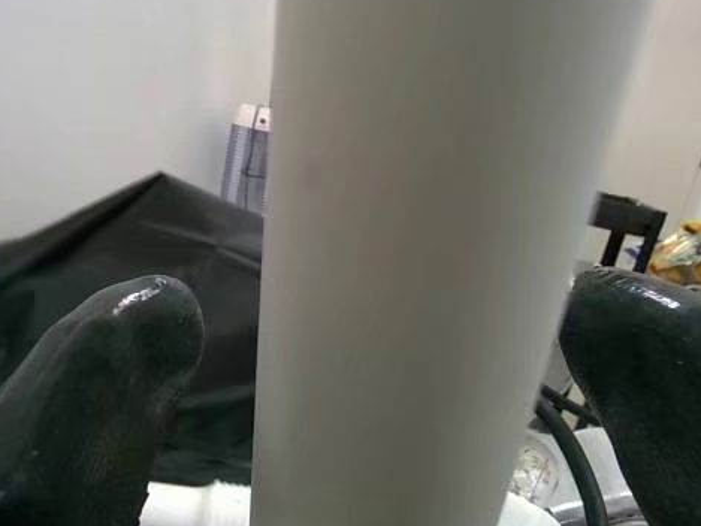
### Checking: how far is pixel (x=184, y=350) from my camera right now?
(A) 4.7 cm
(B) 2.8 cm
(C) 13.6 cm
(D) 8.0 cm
(D)

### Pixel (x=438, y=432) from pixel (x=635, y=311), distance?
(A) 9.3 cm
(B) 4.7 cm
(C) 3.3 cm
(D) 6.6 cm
(C)

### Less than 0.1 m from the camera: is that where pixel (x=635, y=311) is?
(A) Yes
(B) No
(A)

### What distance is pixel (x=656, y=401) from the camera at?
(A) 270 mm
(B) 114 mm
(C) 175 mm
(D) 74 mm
(D)

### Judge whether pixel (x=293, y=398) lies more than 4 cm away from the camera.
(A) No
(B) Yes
(B)

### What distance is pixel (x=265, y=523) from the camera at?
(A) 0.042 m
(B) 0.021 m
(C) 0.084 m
(C)

